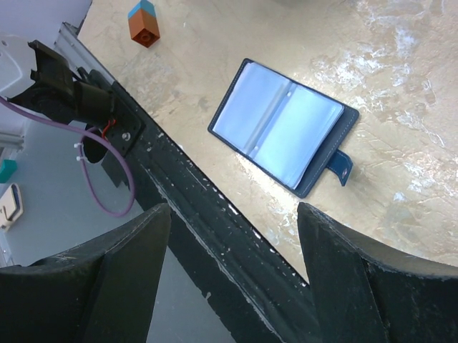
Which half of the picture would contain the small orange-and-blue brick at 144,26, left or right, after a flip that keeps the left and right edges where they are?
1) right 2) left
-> 2) left
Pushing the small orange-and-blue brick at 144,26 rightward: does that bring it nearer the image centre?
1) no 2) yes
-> 2) yes
